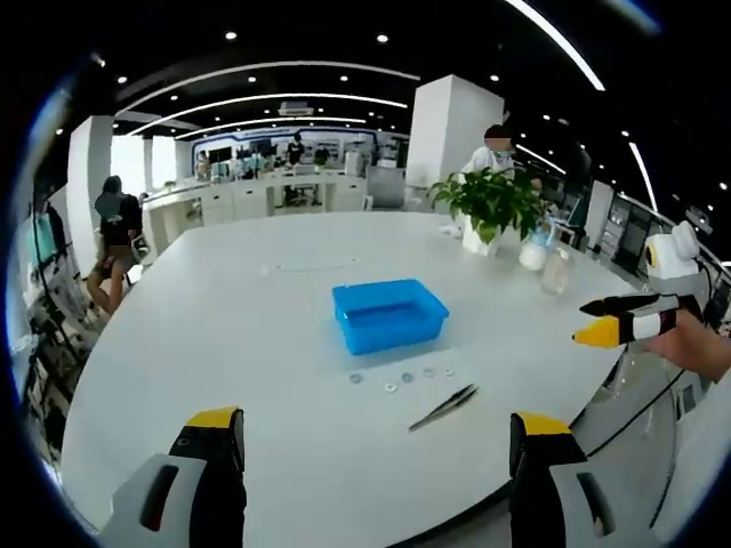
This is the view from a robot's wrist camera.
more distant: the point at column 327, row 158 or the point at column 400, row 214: point at column 327, row 158
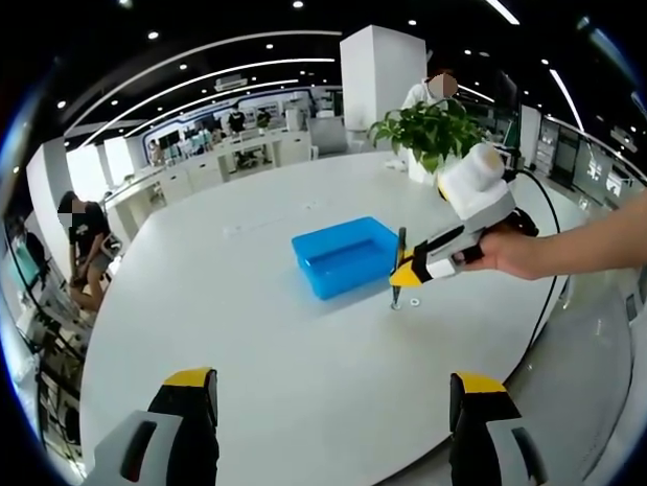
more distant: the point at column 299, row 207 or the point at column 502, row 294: point at column 299, row 207
